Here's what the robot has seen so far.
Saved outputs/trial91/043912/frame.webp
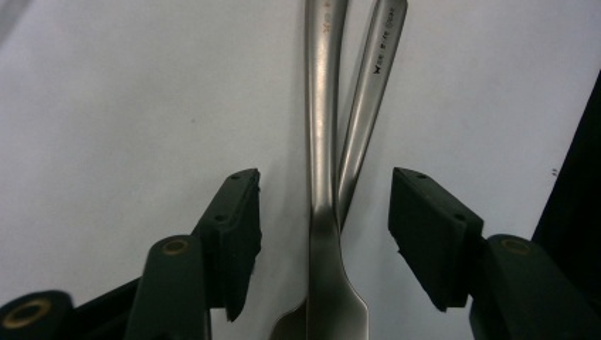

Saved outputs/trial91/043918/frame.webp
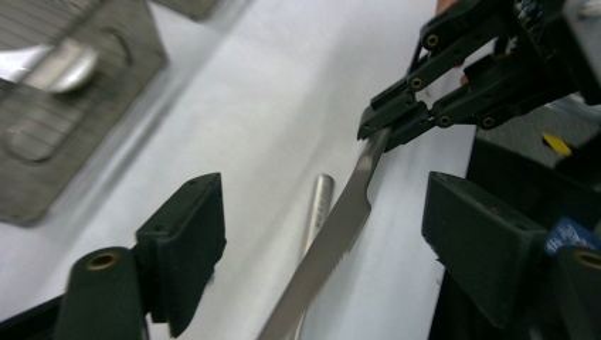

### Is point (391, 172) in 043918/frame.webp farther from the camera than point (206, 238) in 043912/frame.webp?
yep

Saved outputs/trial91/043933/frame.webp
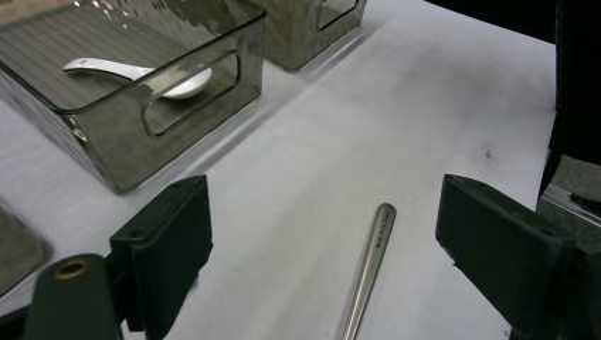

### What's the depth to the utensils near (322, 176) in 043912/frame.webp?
about 4.5 inches

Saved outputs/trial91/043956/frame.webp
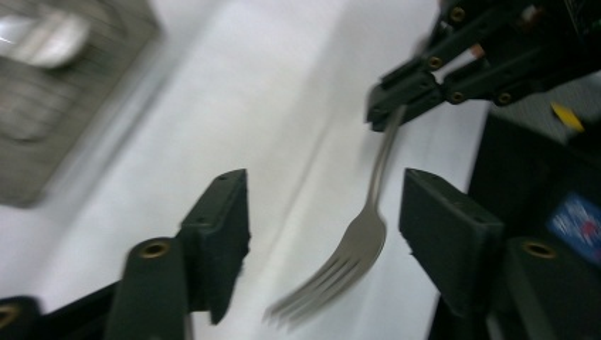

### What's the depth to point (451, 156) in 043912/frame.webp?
about 4.9 inches

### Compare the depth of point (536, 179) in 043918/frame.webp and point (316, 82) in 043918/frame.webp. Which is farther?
point (536, 179) in 043918/frame.webp

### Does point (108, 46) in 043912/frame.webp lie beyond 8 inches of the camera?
nope

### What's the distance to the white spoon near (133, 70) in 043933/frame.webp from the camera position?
about 10.2 inches

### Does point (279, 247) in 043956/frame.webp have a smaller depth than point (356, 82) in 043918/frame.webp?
yep

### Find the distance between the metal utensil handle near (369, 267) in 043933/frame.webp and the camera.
about 7.5 inches

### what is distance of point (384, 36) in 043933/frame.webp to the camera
about 14.7 inches

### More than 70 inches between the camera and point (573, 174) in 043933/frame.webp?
nope

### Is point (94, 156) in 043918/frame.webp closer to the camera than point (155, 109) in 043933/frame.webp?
yep

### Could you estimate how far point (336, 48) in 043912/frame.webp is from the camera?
about 4.8 inches

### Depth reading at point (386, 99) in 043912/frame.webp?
about 4.9 inches

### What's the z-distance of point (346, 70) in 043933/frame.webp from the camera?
about 12.6 inches

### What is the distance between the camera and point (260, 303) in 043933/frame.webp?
about 6.8 inches

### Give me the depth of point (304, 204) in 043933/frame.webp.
about 8.5 inches

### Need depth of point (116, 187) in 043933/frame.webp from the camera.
about 7.8 inches

